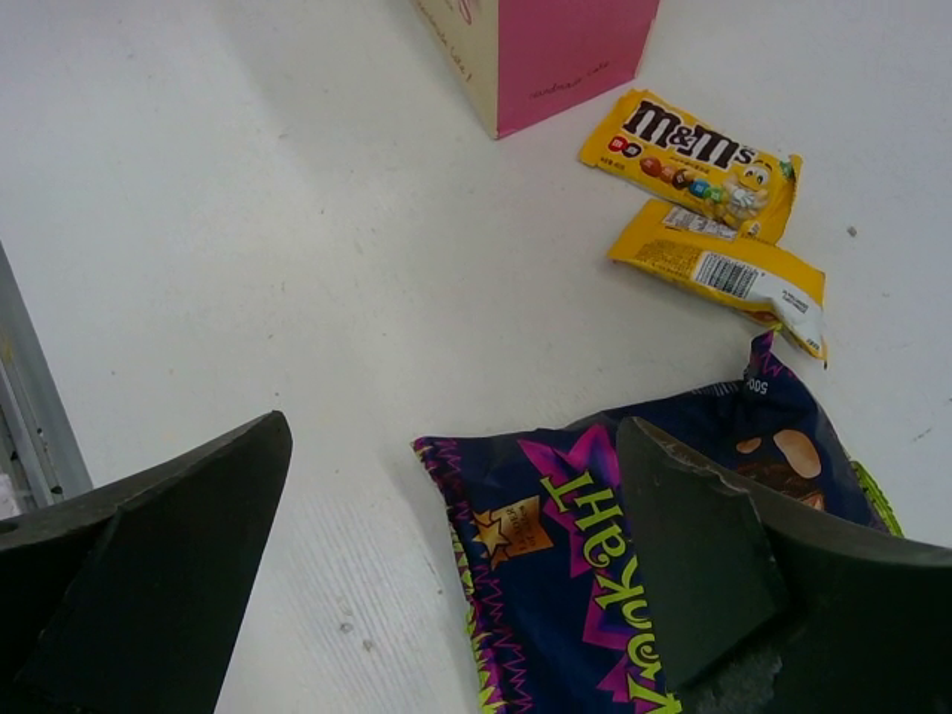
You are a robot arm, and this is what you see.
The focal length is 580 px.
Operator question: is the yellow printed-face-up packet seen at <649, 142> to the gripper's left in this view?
no
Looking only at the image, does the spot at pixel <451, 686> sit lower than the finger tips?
yes
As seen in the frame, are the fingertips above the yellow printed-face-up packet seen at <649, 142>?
no
